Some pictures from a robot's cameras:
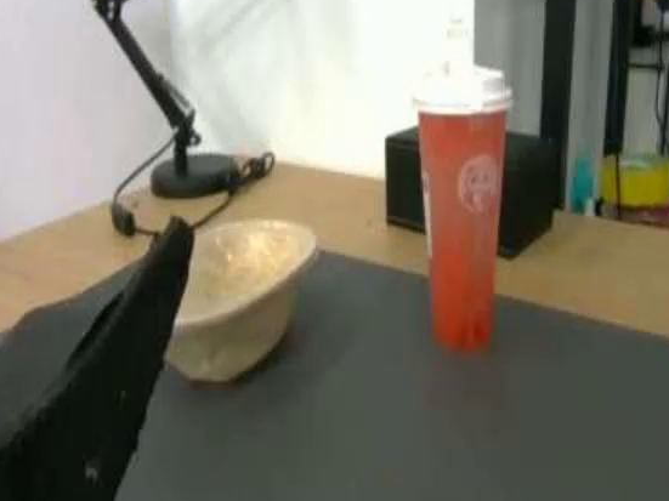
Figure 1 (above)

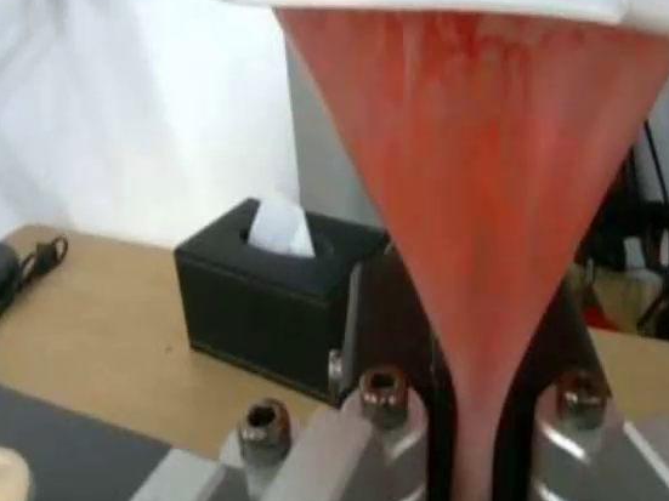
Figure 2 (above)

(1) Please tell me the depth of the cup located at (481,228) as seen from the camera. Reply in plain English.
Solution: The depth is 3.3 inches.
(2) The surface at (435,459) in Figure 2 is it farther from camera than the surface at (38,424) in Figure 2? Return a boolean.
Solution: False
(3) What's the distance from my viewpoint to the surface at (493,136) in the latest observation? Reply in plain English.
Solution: 3.1 inches from the camera.
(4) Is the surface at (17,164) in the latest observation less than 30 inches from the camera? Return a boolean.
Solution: False
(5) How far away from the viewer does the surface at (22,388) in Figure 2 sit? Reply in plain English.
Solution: It's roughly 26.6 inches from the lens.
